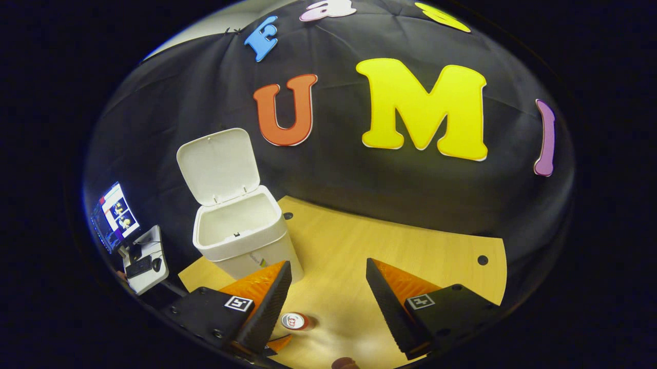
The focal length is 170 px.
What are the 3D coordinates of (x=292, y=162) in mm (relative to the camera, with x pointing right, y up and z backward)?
(-153, 127, -663)

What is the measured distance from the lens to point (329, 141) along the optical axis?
1.711 feet

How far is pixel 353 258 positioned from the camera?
488 millimetres

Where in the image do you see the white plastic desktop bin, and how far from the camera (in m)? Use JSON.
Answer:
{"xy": [241, 241], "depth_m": 0.239}

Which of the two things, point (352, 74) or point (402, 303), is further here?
point (352, 74)

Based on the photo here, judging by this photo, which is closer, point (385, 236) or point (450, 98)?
point (450, 98)

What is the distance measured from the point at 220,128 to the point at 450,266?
1378 mm

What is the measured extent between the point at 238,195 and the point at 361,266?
433mm

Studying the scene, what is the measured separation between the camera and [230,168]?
1.202 ft

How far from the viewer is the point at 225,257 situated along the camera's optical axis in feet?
0.76

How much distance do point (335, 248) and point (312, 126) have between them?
485 mm

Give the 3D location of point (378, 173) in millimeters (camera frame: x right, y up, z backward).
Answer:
(154, 53, -495)

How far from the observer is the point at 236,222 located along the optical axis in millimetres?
429

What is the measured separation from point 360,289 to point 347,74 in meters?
0.71

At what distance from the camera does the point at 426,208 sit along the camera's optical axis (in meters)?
0.47

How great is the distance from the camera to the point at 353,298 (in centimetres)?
35.4

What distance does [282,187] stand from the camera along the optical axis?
2.609 feet

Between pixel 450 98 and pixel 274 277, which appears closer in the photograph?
pixel 274 277
